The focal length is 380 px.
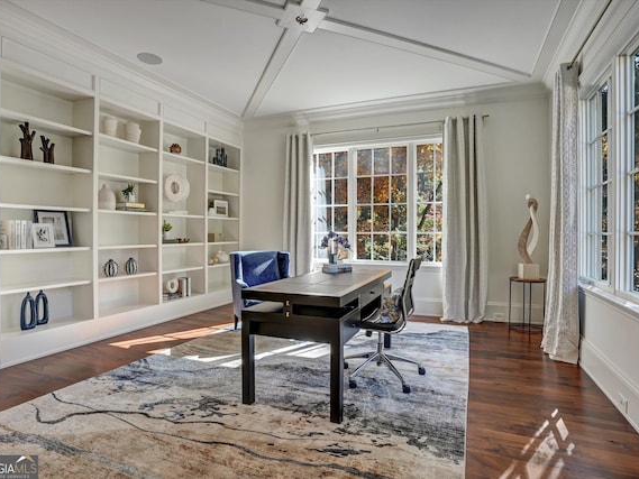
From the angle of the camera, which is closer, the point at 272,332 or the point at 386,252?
the point at 272,332

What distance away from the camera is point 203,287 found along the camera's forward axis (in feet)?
17.9

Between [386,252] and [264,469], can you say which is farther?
[386,252]

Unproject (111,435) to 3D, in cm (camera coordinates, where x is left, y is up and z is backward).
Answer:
(110, -104, -206)

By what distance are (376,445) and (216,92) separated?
4.43 meters

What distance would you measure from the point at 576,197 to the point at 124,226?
478cm

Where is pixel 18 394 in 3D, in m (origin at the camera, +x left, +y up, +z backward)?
(2.02, -1.04, -2.62)

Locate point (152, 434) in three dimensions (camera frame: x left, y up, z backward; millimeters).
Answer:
(892, -1043, -2068)

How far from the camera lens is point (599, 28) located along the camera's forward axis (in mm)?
2801

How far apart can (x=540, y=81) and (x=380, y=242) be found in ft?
8.86

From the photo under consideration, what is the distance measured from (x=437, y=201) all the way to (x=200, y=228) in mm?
3288

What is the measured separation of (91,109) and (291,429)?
3.64 m

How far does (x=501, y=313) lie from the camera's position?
15.5ft

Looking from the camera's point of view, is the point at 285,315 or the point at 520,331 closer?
the point at 285,315

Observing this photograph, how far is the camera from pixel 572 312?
3.23 meters

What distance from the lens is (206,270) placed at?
17.9 feet

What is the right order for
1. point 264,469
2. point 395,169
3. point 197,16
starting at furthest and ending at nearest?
point 395,169 → point 197,16 → point 264,469

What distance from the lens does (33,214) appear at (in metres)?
3.70

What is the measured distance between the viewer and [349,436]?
2.05m

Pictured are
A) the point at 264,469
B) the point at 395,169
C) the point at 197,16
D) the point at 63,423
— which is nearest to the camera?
the point at 264,469

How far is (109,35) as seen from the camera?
3.47 metres

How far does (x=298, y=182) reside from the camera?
221 inches

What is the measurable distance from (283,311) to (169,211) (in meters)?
3.47
